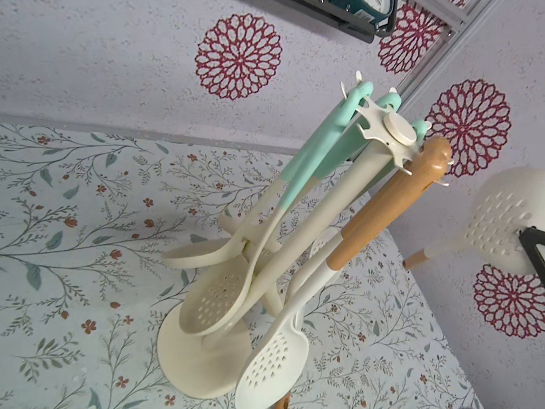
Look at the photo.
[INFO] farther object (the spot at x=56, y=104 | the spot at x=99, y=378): the spot at x=56, y=104
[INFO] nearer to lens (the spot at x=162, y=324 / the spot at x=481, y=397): the spot at x=162, y=324
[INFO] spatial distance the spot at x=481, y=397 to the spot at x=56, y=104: 1.041 m
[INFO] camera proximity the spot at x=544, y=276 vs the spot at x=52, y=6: the spot at x=544, y=276
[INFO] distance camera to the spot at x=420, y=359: 0.659 m
